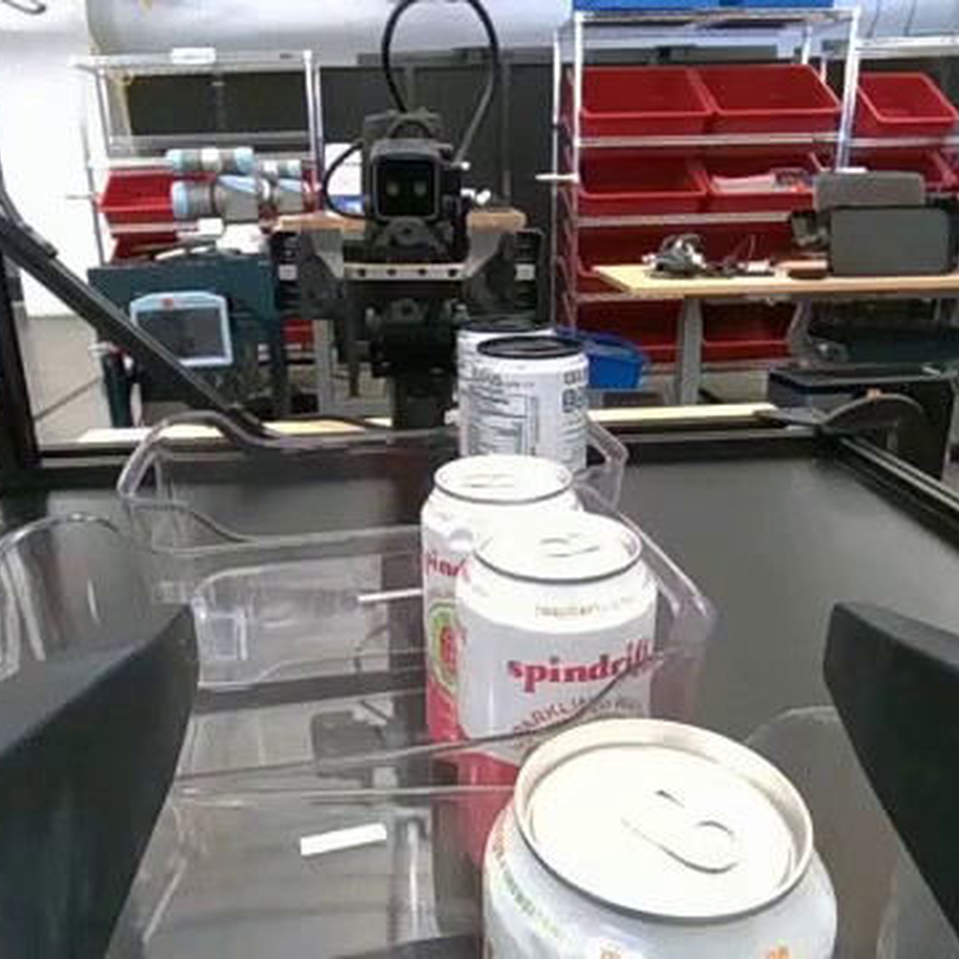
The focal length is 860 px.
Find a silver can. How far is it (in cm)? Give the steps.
Position in the image: (651, 861)
Endpoints: (491, 839), (813, 839)
Apparent size = 813 - 491 = 322 px
Real size ~ 6.3 cm
Distance from the camera = focal length * real size / apparent size = 860 * 6.3 / 322 = 16.8 cm
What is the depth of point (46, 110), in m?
3.970
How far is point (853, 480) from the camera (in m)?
0.704
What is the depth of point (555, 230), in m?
2.894
